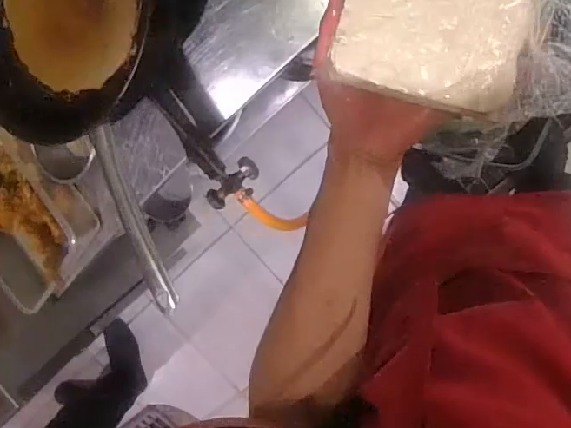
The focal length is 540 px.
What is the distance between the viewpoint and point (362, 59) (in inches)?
14.09

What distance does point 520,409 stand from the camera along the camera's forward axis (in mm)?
242

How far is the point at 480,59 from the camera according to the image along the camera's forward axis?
324 millimetres

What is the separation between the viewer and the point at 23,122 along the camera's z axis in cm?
68.7

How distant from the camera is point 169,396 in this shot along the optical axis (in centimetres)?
168.6

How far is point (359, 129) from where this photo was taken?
403 mm

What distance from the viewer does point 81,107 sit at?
0.65 metres

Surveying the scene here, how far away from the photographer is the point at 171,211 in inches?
47.63
